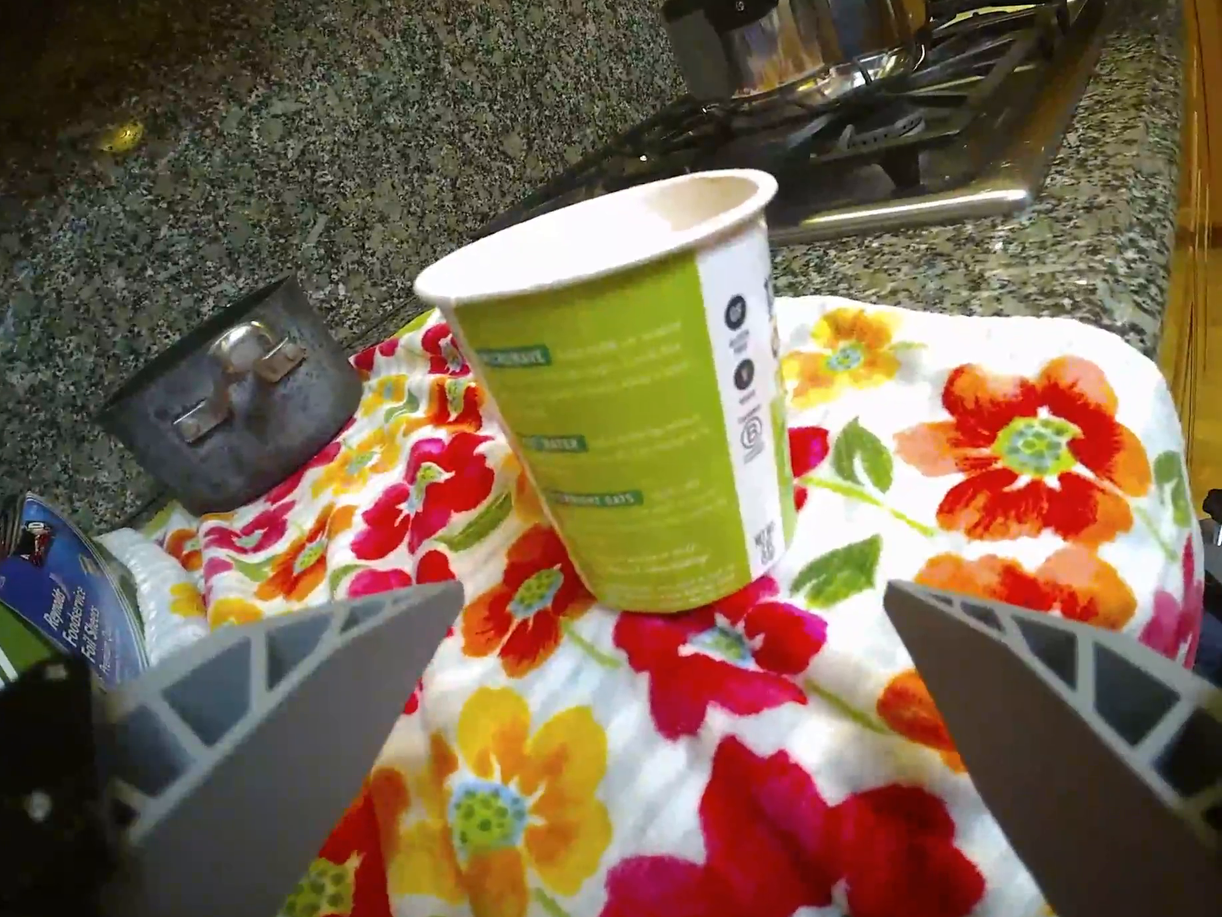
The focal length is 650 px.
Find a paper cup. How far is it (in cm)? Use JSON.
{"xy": [615, 333], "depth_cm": 12.3}
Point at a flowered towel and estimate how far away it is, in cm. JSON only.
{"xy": [704, 838], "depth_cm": 12.3}
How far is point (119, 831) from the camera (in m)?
0.047
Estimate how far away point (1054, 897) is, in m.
0.065
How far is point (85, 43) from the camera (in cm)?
41.2
